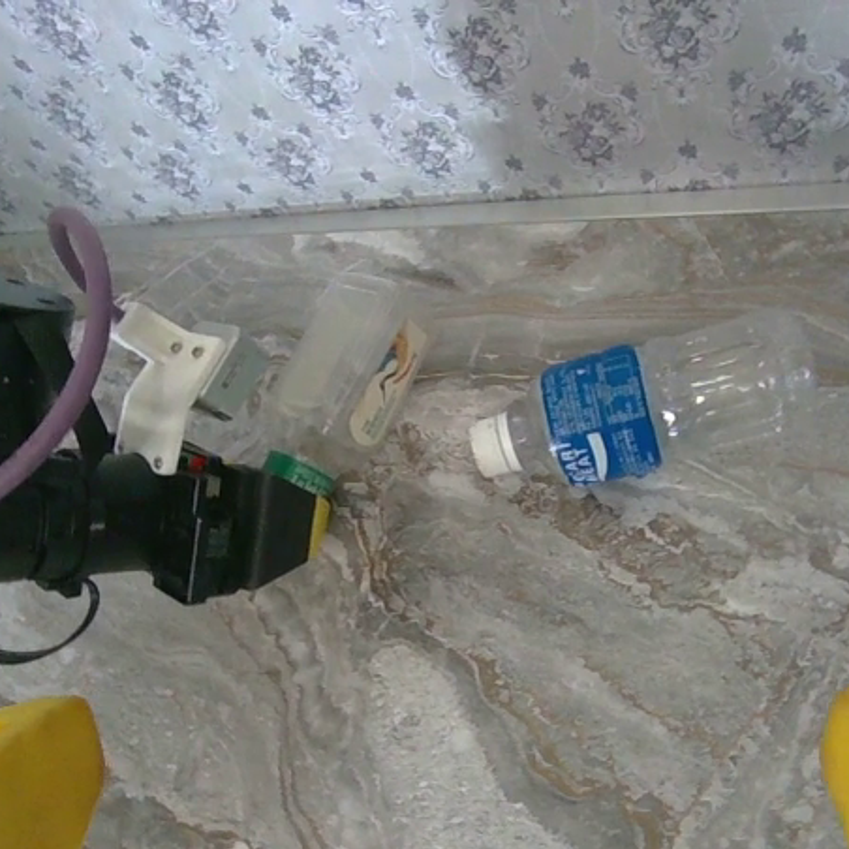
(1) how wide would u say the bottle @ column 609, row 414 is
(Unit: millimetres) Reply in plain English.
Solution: The span of the bottle @ column 609, row 414 from edge to edge is 60 mm.
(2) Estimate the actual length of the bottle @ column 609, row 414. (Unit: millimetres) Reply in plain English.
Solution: Along its longest axis, the bottle @ column 609, row 414 measures 161 mm.
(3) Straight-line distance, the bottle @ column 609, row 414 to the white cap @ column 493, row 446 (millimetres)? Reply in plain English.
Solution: The vector from the bottle @ column 609, row 414 to the white cap @ column 493, row 446 has a length of 62 mm.
